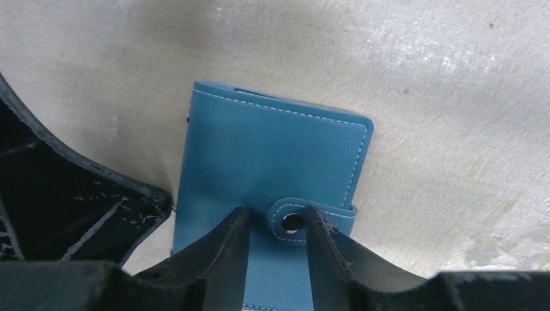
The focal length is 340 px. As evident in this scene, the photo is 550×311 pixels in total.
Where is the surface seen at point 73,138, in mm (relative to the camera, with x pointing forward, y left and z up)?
(172, 102, 8)

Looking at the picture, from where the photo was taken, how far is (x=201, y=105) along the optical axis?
0.473 feet

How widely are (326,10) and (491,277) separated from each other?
0.13 meters

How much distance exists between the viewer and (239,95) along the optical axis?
5.60 inches

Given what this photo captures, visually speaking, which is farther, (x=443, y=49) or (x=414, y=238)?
(x=414, y=238)

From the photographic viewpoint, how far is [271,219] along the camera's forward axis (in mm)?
155

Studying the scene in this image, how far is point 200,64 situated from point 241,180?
0.06 metres

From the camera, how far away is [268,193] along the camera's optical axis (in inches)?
6.05

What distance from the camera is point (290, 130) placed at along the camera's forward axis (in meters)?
0.15

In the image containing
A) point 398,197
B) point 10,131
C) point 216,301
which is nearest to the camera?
point 216,301

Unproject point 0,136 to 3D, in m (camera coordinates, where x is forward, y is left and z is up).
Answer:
(0.086, 0.070, 0.005)

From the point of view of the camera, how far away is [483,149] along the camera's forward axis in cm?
15.2

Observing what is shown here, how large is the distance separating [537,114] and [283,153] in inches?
4.48

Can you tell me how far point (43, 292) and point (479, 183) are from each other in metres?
0.17

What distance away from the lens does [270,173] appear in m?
0.15

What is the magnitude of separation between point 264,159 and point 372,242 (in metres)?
0.07

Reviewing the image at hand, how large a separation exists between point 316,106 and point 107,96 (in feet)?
0.33

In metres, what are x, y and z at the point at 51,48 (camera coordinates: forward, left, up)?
(0.159, 0.105, 0.050)

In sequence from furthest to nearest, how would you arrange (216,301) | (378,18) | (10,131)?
(378,18)
(10,131)
(216,301)

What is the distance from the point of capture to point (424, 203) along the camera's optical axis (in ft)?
0.54

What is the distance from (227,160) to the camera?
15.0 centimetres

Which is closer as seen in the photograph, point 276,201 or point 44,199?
point 44,199

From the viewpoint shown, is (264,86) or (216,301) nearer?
(216,301)
